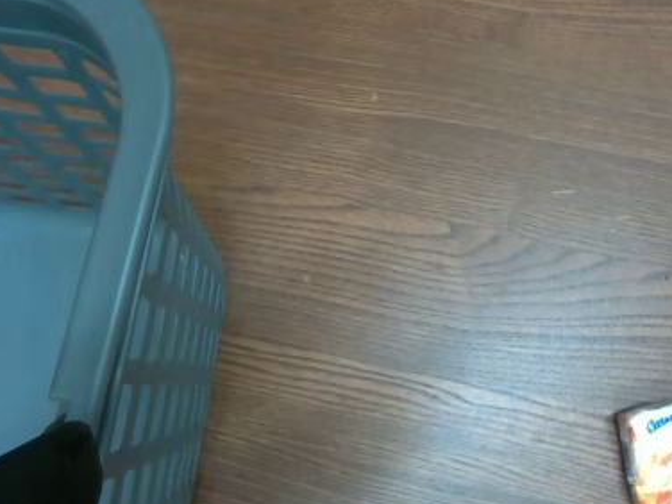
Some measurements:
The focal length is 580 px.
**Tell me the sideways offset of the grey plastic basket seen at (25, 286) relative to the end effector. [mm]**
274 mm to the left

**500 mm forward along the gripper axis — would that still leave it short of the grey plastic basket seen at (25, 286)? (Y/N)**
N

